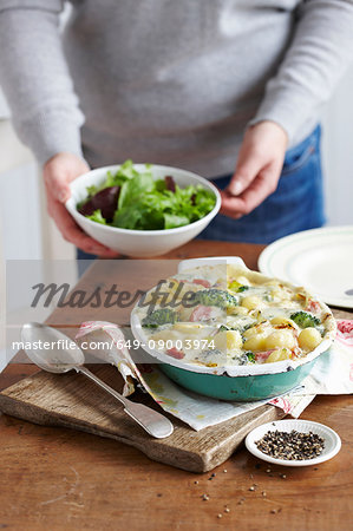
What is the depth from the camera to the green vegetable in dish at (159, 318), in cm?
86.3
